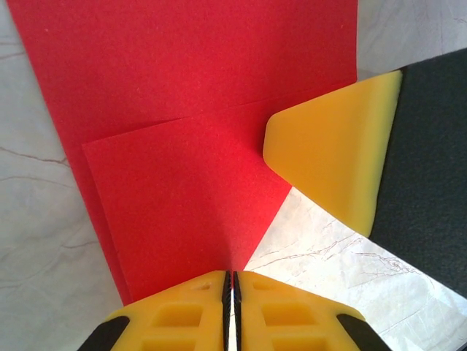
Q1. left/right + up/down from the gripper's centerline to the red sheet near x=120, y=66
Answer in millimeters.
A1. Move 26 mm to the left and 66 mm up.

Q2. Find the distance between the red sheet near x=120, y=66 and the camera. Answer in millimeters.
A2. 66 mm or so.

